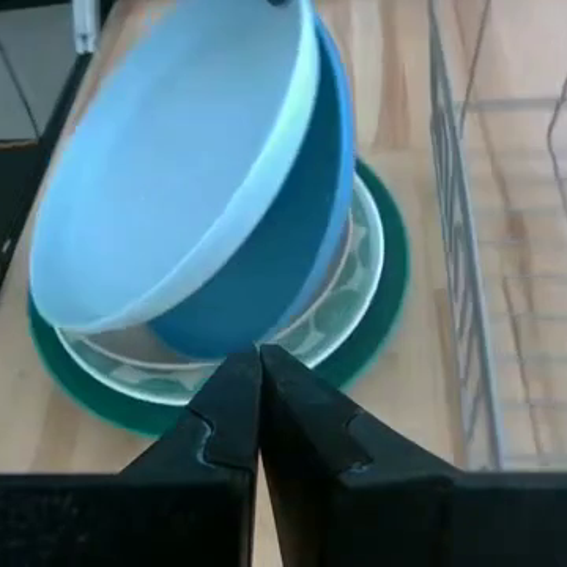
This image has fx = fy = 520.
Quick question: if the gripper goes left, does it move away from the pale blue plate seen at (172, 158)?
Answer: nope
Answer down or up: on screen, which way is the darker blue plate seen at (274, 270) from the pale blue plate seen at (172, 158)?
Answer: down
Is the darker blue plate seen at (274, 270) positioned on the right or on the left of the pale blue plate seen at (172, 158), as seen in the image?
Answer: right
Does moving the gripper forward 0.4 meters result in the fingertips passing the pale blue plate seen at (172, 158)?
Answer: yep
